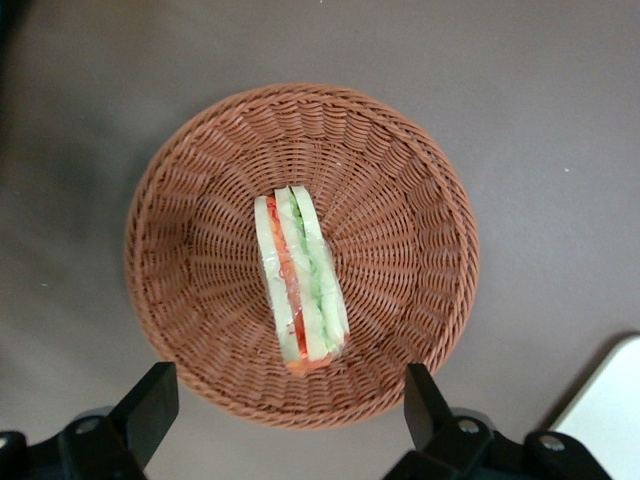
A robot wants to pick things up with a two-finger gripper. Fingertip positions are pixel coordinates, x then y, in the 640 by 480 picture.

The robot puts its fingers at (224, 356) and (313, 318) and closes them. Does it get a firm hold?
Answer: No

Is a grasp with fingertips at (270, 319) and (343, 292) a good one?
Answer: Yes

